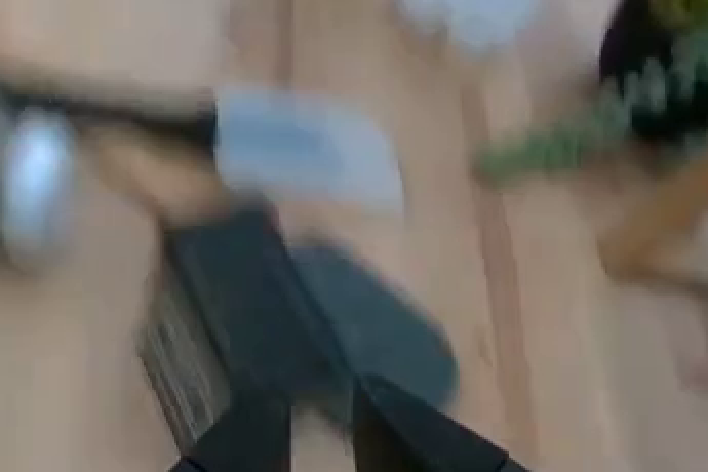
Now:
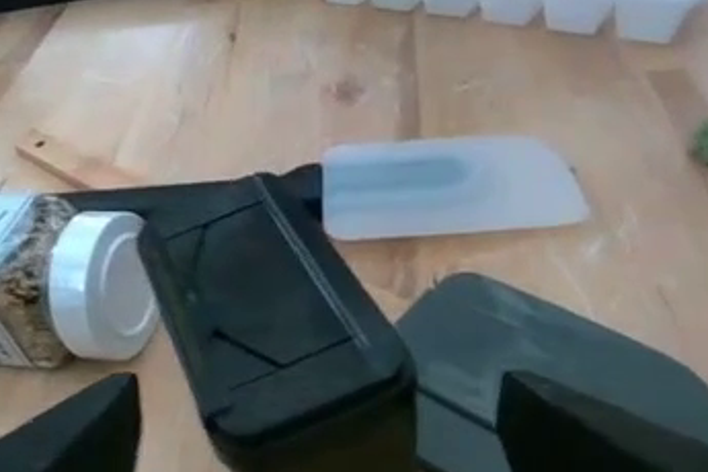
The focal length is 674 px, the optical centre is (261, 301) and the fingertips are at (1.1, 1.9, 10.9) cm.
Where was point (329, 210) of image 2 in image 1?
[222, 153]
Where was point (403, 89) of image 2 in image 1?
[279, 33]
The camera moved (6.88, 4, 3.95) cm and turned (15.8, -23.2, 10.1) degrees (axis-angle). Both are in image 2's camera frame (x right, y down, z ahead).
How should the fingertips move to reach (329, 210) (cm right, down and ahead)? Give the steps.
In image 1: (222, 153)
Lens distortion: small
With the camera's turn undone = (222, 153) rotated by (-15.8, 23.2, -10.1) degrees = (493, 324)
Shift in x = 493 - 329 = 164 px
Pixels from centre = 493 - 261 = 232 px
Depth = (focal length * move right - pixels from centre * move ahead) / shift = (674 * 6.88 - 232 * 3.95) / 164 = (4637.12 - 916.4) / 164 = 3720.72 / 164 = 22.7 cm
Right of the camera = (x - centre x) * depth / focal length = (329 - 261) * 22.7 / 674 = 2.3 cm
Down from the camera = (y - centre y) * depth / focal length = (210 - 301) * 22.7 / 674 = -3.1 cm
From the fingertips = (right, down, depth) - fingertips = (2.3, -3.1, 22.7) - (1.1, 1.9, 10.9) = (1.2, -5.0, 11.8) cm
Between the fingers? no
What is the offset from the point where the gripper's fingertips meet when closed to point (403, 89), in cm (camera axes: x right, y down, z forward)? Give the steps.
In image 1: (279, 33)
Lens distortion: small
With the camera's turn undone = (279, 33) rotated by (-15.8, 23.2, -10.1) degrees = (526, 196)
Shift in x = 526 - 403 = 123 px
Pixels from centre = 526 - 261 = 265 px
Depth = (focal length * move right - pixels from centre * move ahead) / shift = (674 * 6.88 - 265 * 3.95) / 123 = (4637.12 - 1046.75) / 123 = 3590.37 / 123 = 29.2 cm
Right of the camera = (x - centre x) * depth / focal length = (403 - 261) * 29.2 / 674 = 6.2 cm
Down from the camera = (y - centre y) * depth / focal length = (89 - 301) * 29.2 / 674 = -9.2 cm
From the fingertips = (right, down, depth) - fingertips = (6.2, -9.2, 29.2) - (1.1, 1.9, 10.9) = (5.1, -11.1, 18.3) cm
Between the fingers? no
